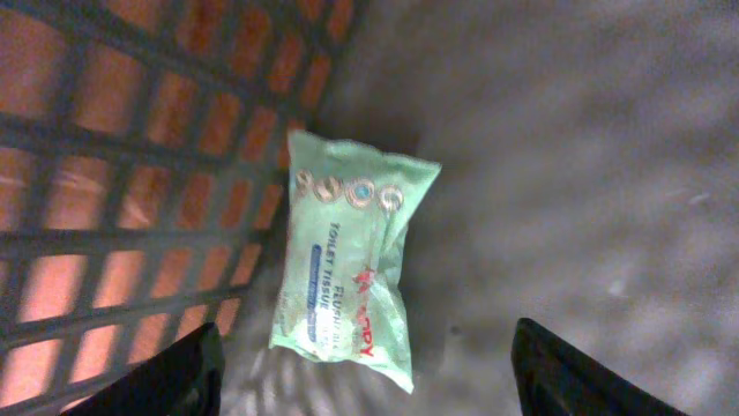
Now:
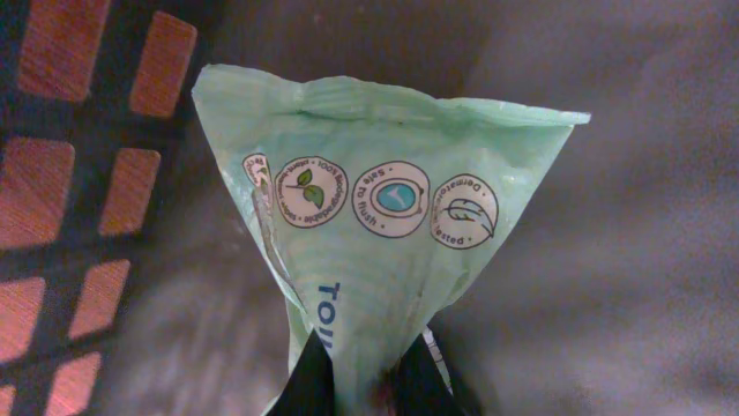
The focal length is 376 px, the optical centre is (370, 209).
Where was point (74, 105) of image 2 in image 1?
[258, 164]
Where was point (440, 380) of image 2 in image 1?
on the gripper
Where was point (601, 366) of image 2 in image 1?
[519, 302]
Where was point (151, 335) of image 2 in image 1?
[268, 292]
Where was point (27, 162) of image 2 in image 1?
[239, 189]
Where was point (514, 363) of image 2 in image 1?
[473, 302]
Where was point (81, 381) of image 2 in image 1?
[231, 314]
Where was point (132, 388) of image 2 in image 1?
[253, 326]
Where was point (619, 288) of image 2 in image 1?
[525, 257]
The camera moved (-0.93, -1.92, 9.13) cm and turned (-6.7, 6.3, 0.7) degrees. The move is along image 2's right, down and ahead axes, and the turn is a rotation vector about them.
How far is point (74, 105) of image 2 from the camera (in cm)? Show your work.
Match in image 1: (258, 164)
Lens distortion: small
With the camera's turn undone = (258, 164) rotated by (6.7, -6.3, -0.7) degrees = (207, 117)
Shift in x = 207 - 74 = 133 px
Pixels from centre = 207 - 370 = -163 px
Depth = (focal length * move right - pixels from centre * move ahead) / shift = (376 * (-0.93) - (-163) * 9.13) / 133 = (-349.68 - (-1488.19)) / 133 = 1138.51 / 133 = 8.6 cm
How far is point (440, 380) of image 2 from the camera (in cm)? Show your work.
Match in image 1: it moves with the camera, so can't triangulate
Depth by eye ≈ 6.4 cm
